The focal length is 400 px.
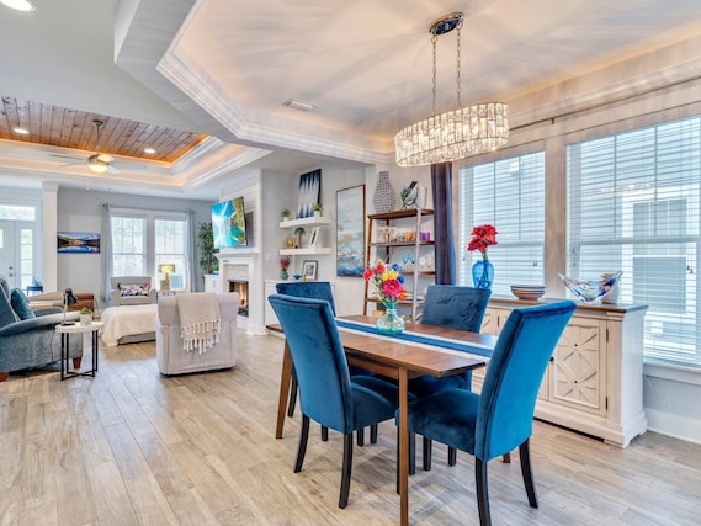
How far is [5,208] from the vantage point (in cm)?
789

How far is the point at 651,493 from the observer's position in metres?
2.11

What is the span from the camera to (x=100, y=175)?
7.21m

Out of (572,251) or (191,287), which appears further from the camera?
(191,287)

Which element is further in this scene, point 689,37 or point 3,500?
point 689,37

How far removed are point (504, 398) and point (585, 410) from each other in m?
1.61

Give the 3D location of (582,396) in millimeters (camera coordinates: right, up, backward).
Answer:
(1646, -947, -2863)

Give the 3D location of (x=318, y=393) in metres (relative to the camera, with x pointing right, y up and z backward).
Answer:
(-0.17, -0.68, -2.09)

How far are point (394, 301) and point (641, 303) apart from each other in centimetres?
194

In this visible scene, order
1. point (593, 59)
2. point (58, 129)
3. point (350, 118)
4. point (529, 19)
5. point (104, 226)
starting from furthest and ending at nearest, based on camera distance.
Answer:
1. point (104, 226)
2. point (58, 129)
3. point (350, 118)
4. point (593, 59)
5. point (529, 19)

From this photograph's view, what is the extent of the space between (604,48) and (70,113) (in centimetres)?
558

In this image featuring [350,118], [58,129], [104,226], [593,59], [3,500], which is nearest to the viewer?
[3,500]

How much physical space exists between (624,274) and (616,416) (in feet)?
3.53

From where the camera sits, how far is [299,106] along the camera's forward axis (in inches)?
155

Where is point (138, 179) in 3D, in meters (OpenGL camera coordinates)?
(-4.02, 1.59, -7.65)

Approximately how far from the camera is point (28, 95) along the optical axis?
3.51 m

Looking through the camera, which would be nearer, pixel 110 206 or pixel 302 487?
pixel 302 487

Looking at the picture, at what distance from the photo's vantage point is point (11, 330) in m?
3.92

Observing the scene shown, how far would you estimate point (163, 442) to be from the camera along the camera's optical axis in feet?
8.75

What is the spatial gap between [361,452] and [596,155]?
2886 millimetres

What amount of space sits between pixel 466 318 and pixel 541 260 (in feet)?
4.24

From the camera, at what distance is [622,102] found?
3.07 m

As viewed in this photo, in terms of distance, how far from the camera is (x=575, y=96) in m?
3.26
